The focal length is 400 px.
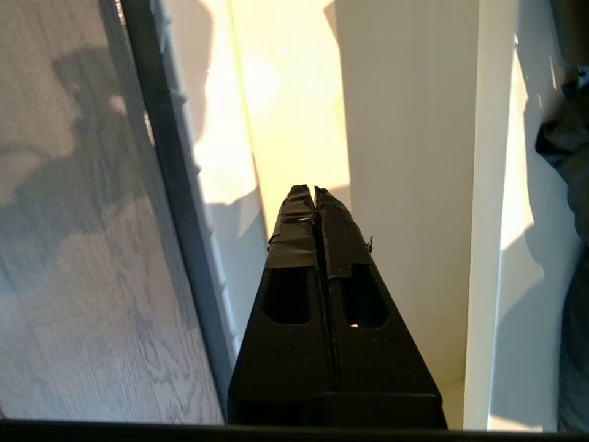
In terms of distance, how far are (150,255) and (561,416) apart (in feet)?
1.620

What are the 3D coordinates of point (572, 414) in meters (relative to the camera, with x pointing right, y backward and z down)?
(0.148, -0.216, 0.103)

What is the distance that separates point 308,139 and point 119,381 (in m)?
0.538

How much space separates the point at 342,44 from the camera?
260mm

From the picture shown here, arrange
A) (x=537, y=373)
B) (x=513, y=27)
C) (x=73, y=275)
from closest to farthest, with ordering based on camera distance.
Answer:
(x=513, y=27) < (x=537, y=373) < (x=73, y=275)

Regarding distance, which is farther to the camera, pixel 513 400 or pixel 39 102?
pixel 39 102

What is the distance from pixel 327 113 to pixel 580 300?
7.03 inches

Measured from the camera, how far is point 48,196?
494 mm

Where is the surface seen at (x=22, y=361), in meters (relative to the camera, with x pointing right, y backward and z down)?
(-0.396, -0.550, 0.204)

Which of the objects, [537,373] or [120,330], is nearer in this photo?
[537,373]

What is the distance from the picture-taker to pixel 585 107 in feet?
0.499

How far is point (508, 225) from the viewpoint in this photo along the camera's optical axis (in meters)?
0.174

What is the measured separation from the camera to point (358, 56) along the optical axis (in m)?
0.264

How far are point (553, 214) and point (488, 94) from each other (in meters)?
0.064

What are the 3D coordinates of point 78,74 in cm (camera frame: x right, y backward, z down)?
(-26.3, -46.4, -17.8)

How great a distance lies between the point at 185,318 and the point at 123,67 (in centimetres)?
36.8

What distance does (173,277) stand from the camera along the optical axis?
22.93 inches

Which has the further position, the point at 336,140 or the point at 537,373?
the point at 336,140

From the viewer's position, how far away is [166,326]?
60.4 cm

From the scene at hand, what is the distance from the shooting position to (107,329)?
57.5 cm

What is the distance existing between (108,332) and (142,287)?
88mm

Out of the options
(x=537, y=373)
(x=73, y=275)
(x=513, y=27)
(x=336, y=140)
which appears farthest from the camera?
(x=73, y=275)

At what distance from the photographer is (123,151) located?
0.507 meters
